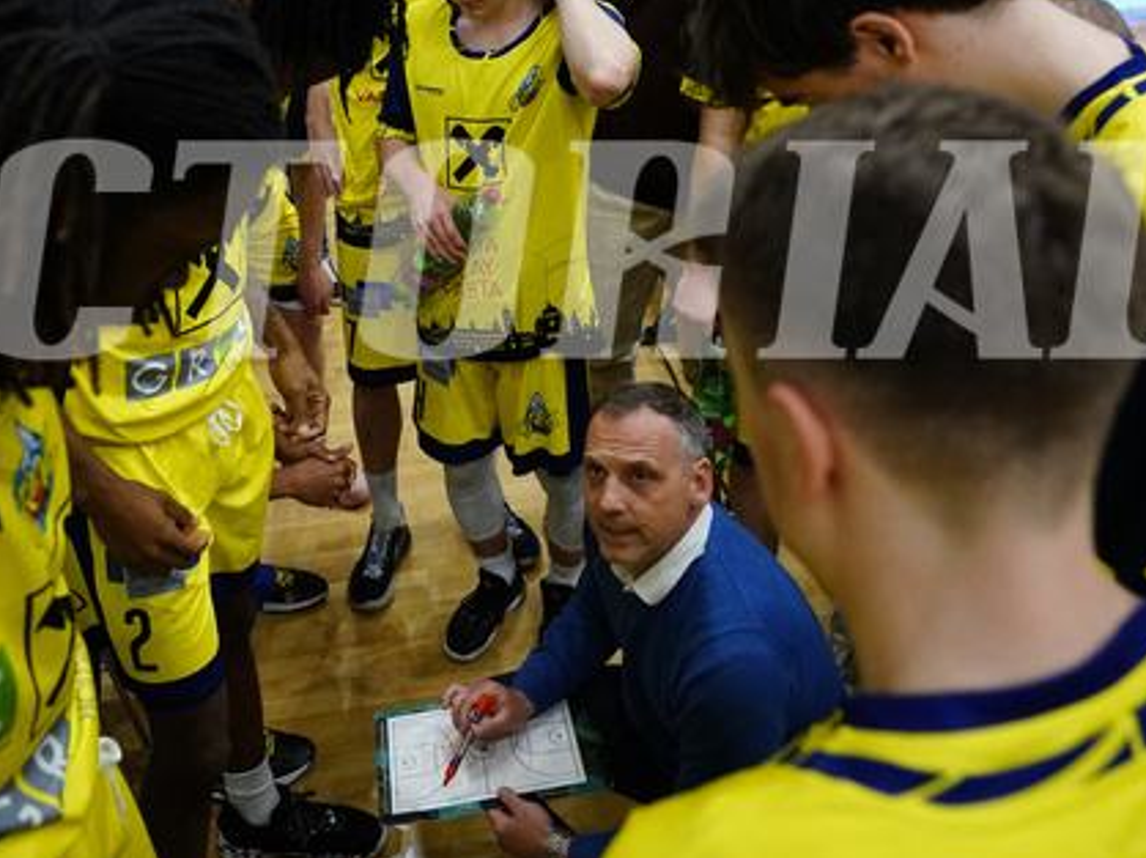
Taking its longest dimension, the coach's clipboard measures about 0.36 m.
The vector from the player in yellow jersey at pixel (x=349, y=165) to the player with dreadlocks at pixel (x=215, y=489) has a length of 1.24 m.
